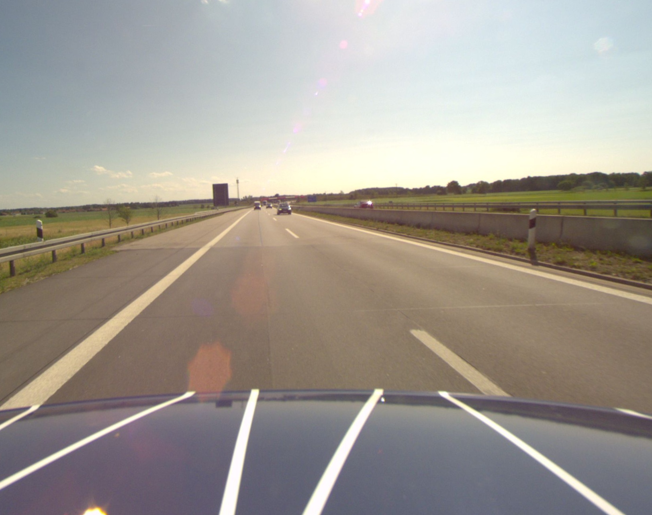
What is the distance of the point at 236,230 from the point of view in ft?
71.8

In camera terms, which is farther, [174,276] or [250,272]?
[250,272]

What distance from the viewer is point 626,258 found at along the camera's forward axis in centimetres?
903

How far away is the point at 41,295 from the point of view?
20.8 ft

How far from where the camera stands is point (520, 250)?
10.9 m

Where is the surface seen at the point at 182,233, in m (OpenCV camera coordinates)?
(-8.68, -1.37, 20.72)

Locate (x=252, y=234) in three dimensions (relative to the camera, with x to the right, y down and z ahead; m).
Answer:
(-4.01, -1.18, 19.02)

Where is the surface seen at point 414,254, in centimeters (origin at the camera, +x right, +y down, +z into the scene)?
(251, -15, 1178)

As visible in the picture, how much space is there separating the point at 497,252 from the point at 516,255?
1.86 ft

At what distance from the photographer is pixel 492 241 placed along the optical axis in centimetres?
1274

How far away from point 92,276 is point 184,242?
309 inches

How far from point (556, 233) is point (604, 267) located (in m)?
2.36

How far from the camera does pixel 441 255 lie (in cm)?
1144

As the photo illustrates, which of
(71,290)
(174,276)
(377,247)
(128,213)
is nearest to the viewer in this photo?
(71,290)

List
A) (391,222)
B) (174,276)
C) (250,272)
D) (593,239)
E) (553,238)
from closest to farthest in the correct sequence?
(174,276)
(250,272)
(593,239)
(553,238)
(391,222)

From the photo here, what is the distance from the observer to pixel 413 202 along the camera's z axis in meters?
52.4

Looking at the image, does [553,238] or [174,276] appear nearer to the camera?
[174,276]

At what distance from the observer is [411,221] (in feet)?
64.7

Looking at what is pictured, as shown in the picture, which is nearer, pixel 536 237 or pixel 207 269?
pixel 207 269

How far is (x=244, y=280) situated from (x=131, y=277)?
8.94 feet

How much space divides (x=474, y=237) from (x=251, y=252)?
7.76 meters

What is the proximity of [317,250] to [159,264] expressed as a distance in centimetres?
527

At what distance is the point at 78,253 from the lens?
40.4ft
